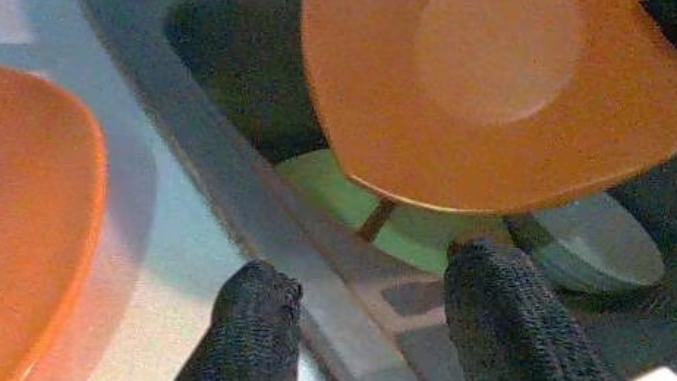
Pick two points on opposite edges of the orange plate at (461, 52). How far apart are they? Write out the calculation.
Real size ≈ 14.6 cm
Edges: (305, 52), (676, 52)
Size in pixels = 676 - 305 = 371 px
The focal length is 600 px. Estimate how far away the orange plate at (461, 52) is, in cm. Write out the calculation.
Distance = focal length * real size / size in pixels = 600 * 14.6 / 371 = 23.6 cm
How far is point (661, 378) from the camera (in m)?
0.179
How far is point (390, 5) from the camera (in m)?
0.260
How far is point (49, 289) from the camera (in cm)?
15.2
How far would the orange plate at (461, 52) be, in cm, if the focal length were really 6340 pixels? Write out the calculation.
Distance = focal length * real size / size in pixels = 6340 * 14.6 / 371 = 249.5 cm
